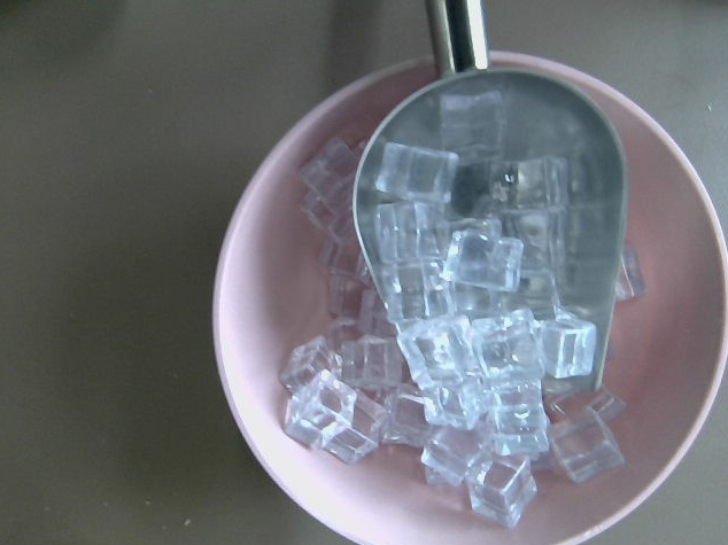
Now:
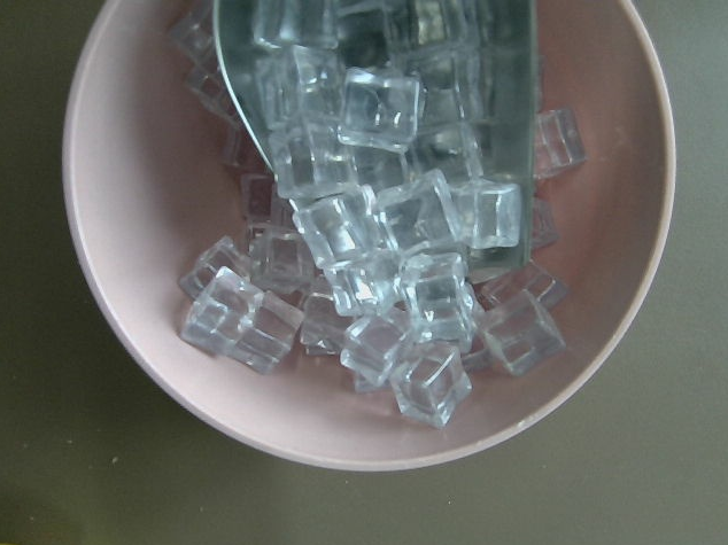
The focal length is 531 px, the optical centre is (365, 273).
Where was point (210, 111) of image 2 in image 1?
[312, 223]
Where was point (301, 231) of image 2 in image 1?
[403, 351]
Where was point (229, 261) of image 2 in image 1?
[325, 360]
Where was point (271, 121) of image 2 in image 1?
[385, 255]
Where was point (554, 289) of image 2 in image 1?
[611, 405]
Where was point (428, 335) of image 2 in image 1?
[508, 449]
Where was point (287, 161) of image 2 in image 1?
[397, 290]
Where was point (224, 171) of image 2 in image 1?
[316, 271]
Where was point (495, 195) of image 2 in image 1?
[575, 334]
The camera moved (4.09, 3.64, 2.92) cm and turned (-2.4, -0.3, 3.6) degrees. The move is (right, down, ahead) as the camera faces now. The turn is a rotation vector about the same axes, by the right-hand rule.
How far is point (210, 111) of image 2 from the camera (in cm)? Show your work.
Match in image 1: (312, 223)
Lens distortion: small
Corrected for the turn = (312, 223) rotated by (2.4, 0.3, -3.6) degrees = (311, 204)
Disparity in x = 311 − 210 = 101 px
Pixels from centre = 311 − 365 = -54 px
Depth = (focal length × move right − pixels from centre × move ahead) / disparity = (531 × 4.09 − (-54) × 2.92) / 101 = (2171.79 − (-157.68)) / 101 = 2329.47 / 101 = 23.1 cm
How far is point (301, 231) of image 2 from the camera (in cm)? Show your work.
Match in image 1: (403, 351)
Lens distortion: small
Corrected for the turn = (403, 351) rotated by (2.4, 0.3, -3.6) degrees = (410, 326)
Disparity in x = 410 − 301 = 109 px
Pixels from centre = 410 − 365 = 45 px
Depth = (focal length × move right − pixels from centre × move ahead) / disparity = (531 × 4.09 − 45 × 2.92) / 109 = (2171.79 − 131.4) / 109 = 2040.39 / 109 = 18.7 cm
